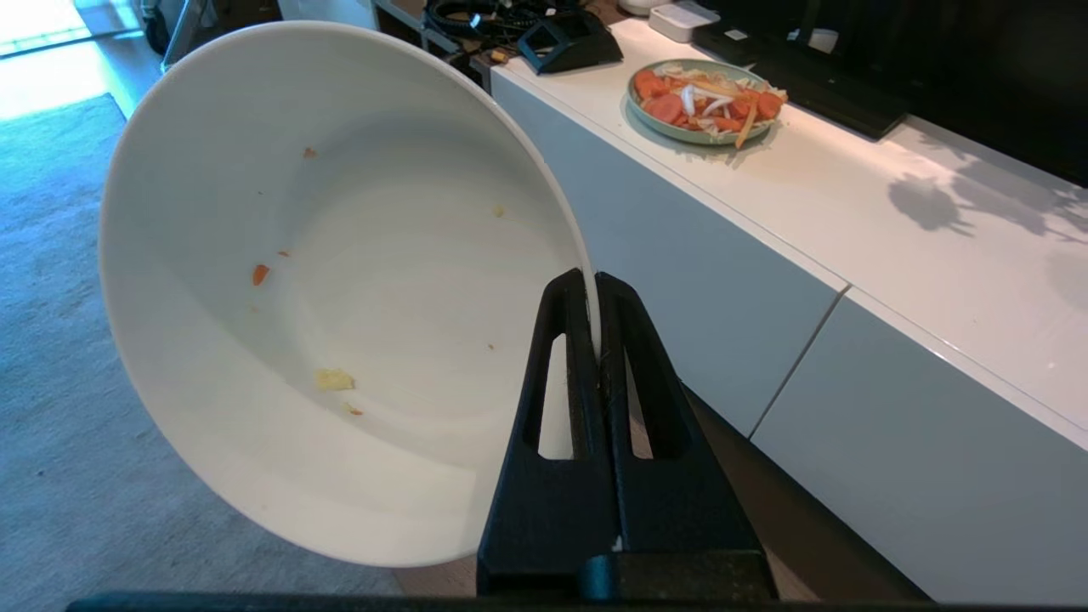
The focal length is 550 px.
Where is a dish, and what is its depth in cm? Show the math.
Pixel: (697, 99)
Edge pixels: (628, 87), (776, 117)
Span in pixels = √((776 - 628)² + (117 - 87)²) = 151 px
True span ≈ 18.9 cm
Depth = focal length × true span / span in pixels = 550 × 18.9 / 151 = 68.8 cm
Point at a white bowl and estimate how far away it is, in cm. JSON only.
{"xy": [421, 219], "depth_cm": 16.6}
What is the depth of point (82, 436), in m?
0.845
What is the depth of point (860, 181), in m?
0.638
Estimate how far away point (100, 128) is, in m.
1.406
